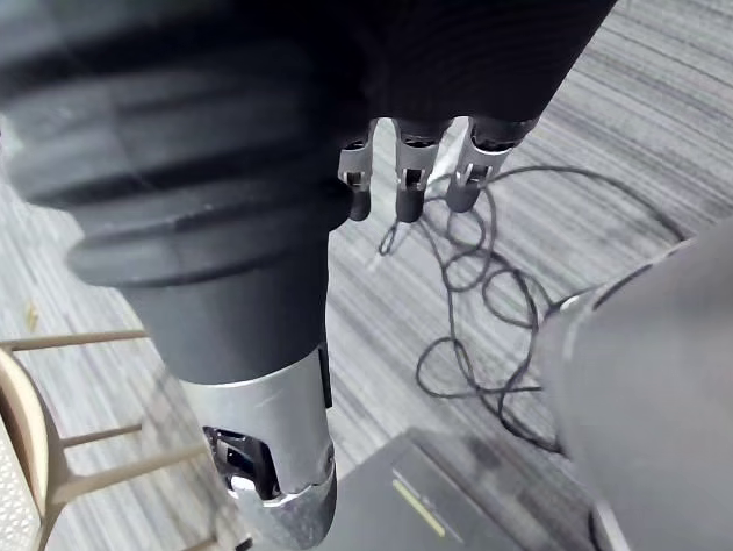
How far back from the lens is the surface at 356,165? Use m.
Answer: roughly 0.150 m
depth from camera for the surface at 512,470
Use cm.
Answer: roughly 54.7 cm
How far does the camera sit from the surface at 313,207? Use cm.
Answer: roughly 6.1 cm
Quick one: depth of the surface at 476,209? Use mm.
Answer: roughly 610 mm
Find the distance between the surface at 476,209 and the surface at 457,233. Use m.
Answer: roughly 0.050 m
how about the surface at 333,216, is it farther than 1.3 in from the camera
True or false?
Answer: true
